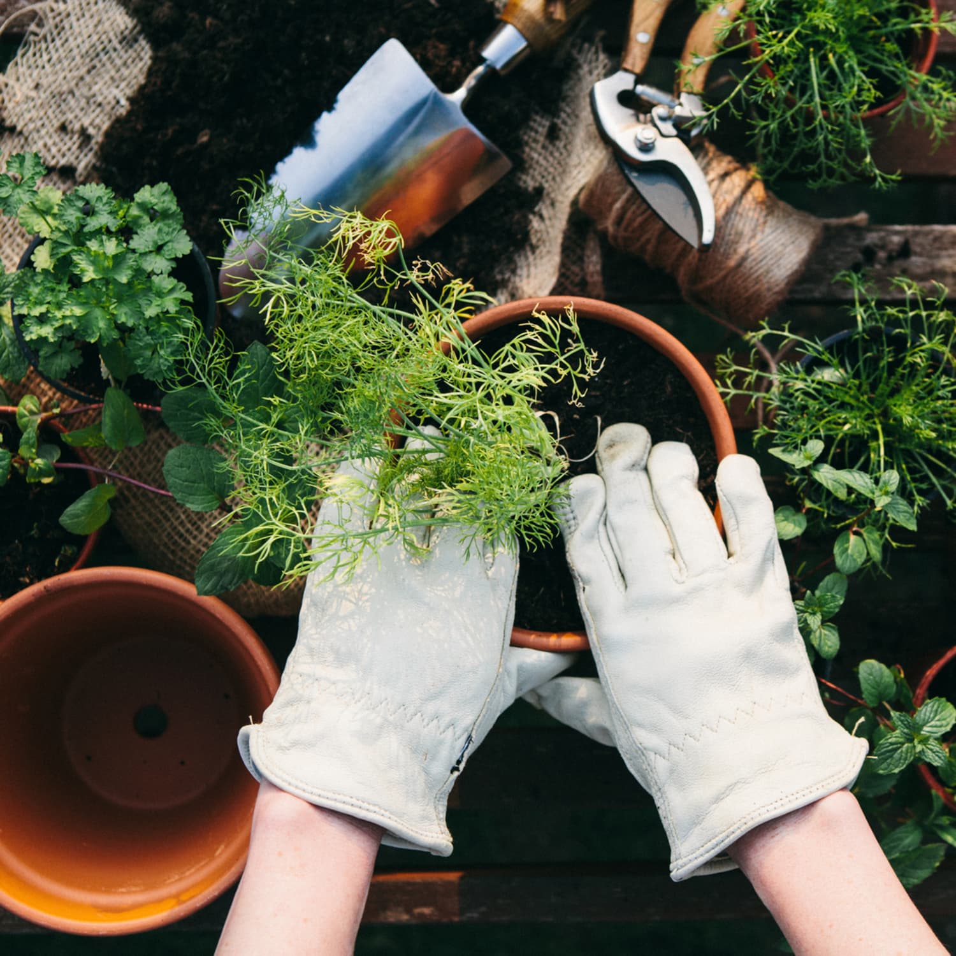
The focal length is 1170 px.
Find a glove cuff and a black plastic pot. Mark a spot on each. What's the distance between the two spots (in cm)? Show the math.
Glove cuff: at (355, 780), depth ≈ 57.9 cm
Black plastic pot: at (181, 271), depth ≈ 65.9 cm
Difference in the image plane ≈ 28.8 cm
Depth difference = 65.9 − 57.9 = 8.0 cm
Distance = √(difference in the image plane² + depth difference²) = √(28.8² + 8.0²) = 29.9 cm
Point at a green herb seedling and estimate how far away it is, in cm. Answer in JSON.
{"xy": [361, 408], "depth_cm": 57.3}
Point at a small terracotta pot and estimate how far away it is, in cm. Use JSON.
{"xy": [655, 341], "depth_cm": 64.3}
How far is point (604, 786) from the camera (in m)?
0.747
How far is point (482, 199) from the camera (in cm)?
71.1
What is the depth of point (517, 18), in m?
0.672
